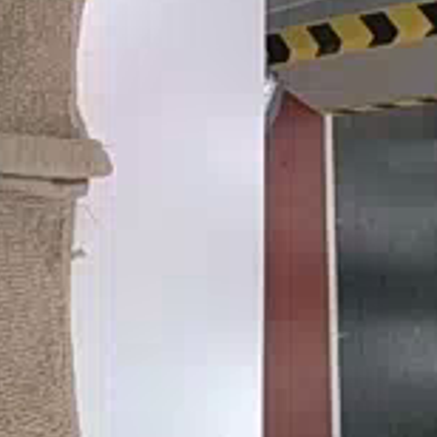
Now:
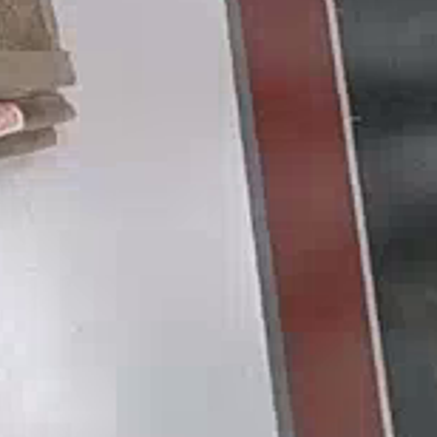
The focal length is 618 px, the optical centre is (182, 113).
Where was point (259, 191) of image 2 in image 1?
hidden
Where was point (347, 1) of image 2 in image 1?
[347, 206]
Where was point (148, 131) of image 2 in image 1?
out of view
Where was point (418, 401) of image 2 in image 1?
out of view
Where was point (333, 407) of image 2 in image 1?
out of view
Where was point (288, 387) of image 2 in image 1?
out of view
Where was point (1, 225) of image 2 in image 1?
out of view
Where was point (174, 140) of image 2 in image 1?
out of view
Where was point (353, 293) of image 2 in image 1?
out of view
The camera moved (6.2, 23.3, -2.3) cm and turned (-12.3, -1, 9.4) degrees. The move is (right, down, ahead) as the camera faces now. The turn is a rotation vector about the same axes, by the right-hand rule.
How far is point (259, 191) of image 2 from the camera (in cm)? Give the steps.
In image 1: hidden, so can't triangulate
Depth by eye ≈ 224.0 cm
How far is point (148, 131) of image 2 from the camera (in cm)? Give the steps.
In image 1: out of view, so can't triangulate
Depth by eye ≈ 34.9 cm
